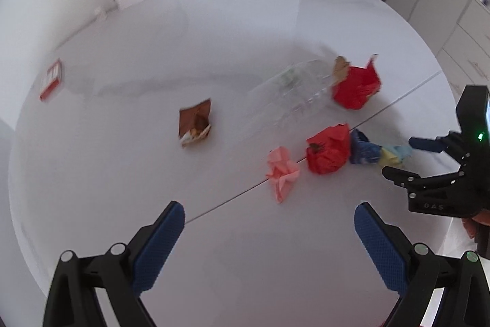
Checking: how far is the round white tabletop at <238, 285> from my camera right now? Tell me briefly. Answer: Looks like 0.191 m.
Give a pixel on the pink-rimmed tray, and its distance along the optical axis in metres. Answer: The camera can't see the pink-rimmed tray from here.
